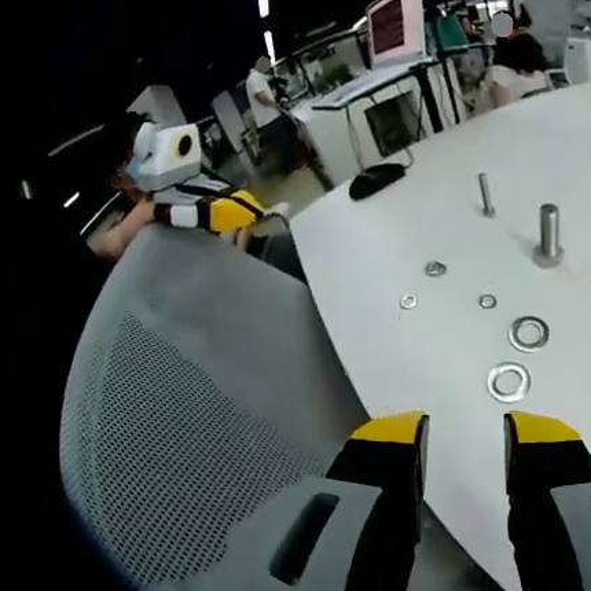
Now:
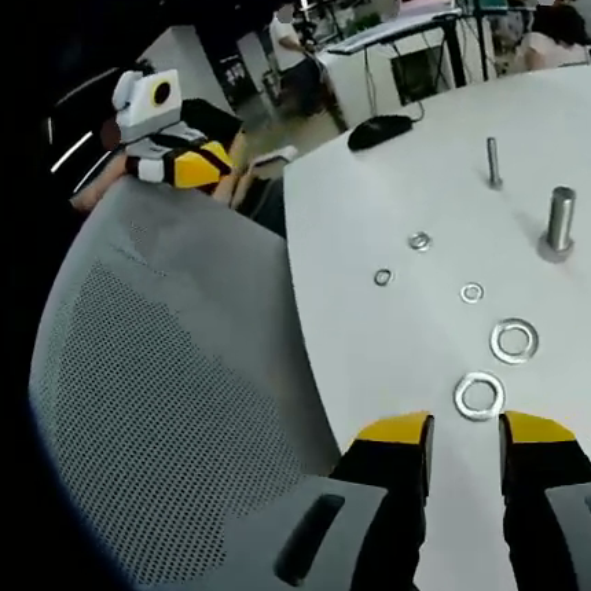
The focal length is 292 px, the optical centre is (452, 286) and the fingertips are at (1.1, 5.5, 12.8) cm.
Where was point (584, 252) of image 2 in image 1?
[575, 256]
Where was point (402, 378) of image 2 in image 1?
[440, 380]
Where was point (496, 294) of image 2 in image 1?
[507, 300]
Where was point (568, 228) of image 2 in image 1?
[556, 238]
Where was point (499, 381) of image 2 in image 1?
[522, 367]
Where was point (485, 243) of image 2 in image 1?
[490, 262]
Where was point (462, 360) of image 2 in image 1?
[488, 356]
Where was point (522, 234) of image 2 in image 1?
[519, 248]
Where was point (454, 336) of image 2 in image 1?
[478, 338]
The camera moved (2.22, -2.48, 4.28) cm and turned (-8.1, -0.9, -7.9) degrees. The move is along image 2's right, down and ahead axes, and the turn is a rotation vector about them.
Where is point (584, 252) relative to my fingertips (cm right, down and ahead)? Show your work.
Same point in image 1: (575, 256)
Lens distortion: too large to triangulate
Depth ≈ 24.4 cm
Right of the camera ≈ 12.0 cm
Down from the camera ≈ -3.1 cm
Offset = (right, down, depth) - fingertips = (12.0, -3.1, 24.4) - (1.1, 5.5, 12.8) = (10.9, -8.6, 11.6) cm
Between the fingers? no
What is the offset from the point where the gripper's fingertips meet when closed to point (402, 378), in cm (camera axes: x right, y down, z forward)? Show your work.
Same point in image 1: (440, 380)
Lens distortion: small
With the camera's turn undone = (440, 380) rotated by (8.1, 0.9, 7.9) degrees = (435, 334)
Parallax in y = 334 - 378 = -44 px
Pixels from centre = 334 - 286 = 48 px
Depth = (focal length × move down - pixels from centre × move ahead) / parallax = (292 × (-2.48) - 48 × 4.28) / (-44) = (-724.16 - 205.44) / (-44) = -929.6 / (-44) = 21.1 cm
Right of the camera ≈ -3.9 cm
Down from the camera ≈ 7.0 cm
Offset = (right, down, depth) - fingertips = (-3.9, 7.0, 21.1) - (1.1, 5.5, 12.8) = (-5.0, 1.5, 8.3) cm
Between the fingers? no
